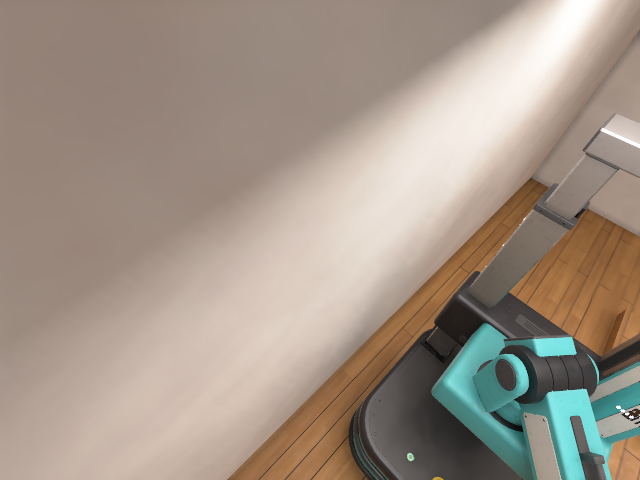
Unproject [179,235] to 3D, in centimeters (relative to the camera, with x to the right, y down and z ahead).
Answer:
(-11.7, -0.4, 28.6)

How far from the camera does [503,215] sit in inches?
87.42

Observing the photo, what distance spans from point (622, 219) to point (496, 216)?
2.934 feet

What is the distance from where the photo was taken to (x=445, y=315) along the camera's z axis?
1.022 m

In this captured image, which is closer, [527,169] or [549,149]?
[527,169]

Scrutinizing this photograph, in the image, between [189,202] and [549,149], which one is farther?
[549,149]

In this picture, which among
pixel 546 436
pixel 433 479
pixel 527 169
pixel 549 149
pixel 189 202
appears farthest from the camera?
pixel 549 149

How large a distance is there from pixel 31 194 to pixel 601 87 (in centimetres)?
278.1

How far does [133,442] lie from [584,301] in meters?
2.144

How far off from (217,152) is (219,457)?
0.862 m

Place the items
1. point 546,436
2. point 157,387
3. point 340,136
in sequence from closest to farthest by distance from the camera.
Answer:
point 340,136, point 157,387, point 546,436

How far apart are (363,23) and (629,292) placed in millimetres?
2388

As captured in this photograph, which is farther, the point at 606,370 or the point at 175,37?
the point at 606,370

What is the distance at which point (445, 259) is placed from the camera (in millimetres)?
1791

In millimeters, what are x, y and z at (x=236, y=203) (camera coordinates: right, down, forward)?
(-77, -33, 314)

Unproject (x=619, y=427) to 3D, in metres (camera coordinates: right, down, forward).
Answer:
(0.619, 0.388, 0.709)

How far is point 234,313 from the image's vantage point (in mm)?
443

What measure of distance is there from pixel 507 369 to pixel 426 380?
496 millimetres

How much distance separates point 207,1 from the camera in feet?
0.629

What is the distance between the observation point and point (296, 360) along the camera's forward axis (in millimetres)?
820

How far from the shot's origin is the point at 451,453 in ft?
3.262

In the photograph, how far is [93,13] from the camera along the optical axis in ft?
0.522

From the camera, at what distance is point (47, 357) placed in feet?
0.864
